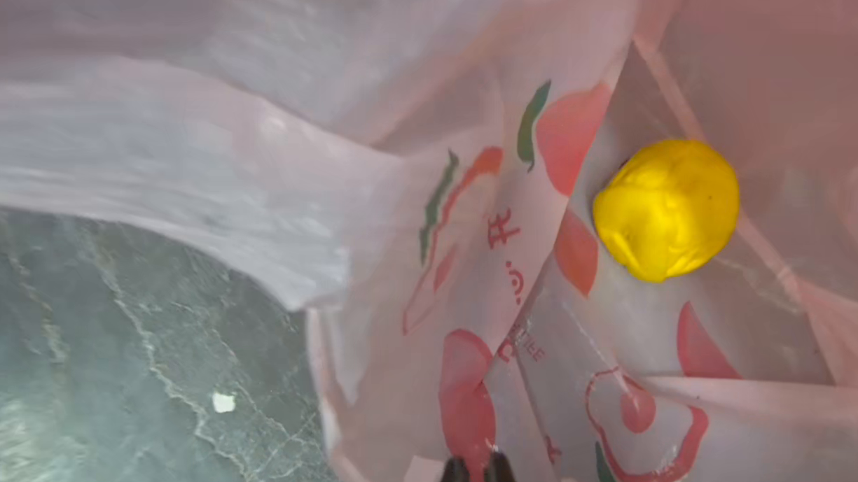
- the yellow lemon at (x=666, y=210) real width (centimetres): 7.4
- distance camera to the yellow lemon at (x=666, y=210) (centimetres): 24.0
